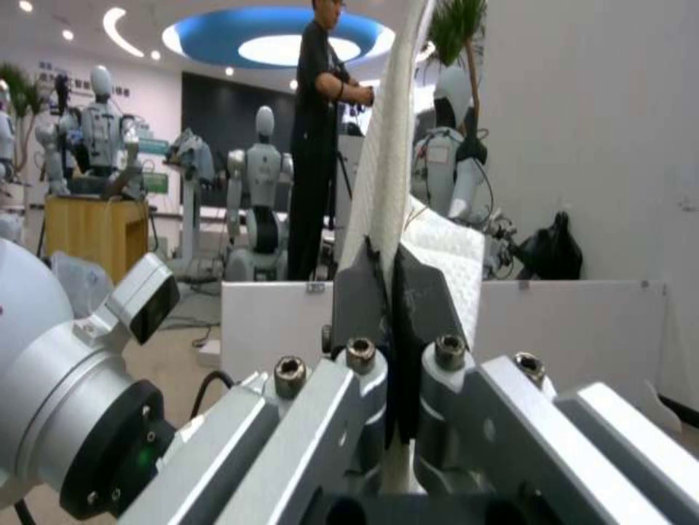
Operator: Is pixel (244, 251) nearer the camera than pixel (622, 130) is? Yes or no?
Robot: No
Operator: Report the depth value at pixel (676, 82). Use a full sentence.
Robot: The distance from the camera to pixel (676, 82) is 1.40 m.
Operator: need distance pixel (244, 251) to pixel (676, 136)
Use a full sentence.
Robot: The direct distance between pixel (244, 251) and pixel (676, 136) works out to 2.48 m.
Operator: which of pixel (275, 23) and pixel (681, 409) does the camera see from farther away
Use a full sentence.
Robot: Seen from the camera, of pixel (275, 23) and pixel (681, 409) the further one is pixel (275, 23).
Operator: Estimate the camera's range to pixel (676, 136). Use a full sentence.
Robot: In camera coordinates, pixel (676, 136) has a depth of 1.40 m.
